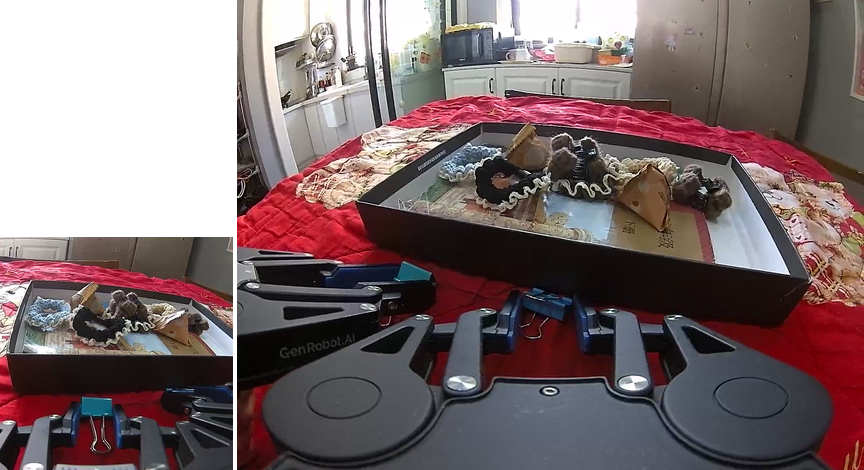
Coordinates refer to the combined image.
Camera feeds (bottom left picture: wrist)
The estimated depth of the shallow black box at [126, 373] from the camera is 7 inches.
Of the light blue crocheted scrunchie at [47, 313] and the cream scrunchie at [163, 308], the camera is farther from the cream scrunchie.
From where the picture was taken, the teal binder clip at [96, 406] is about 6 inches away.
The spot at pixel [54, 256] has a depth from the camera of 62 inches.
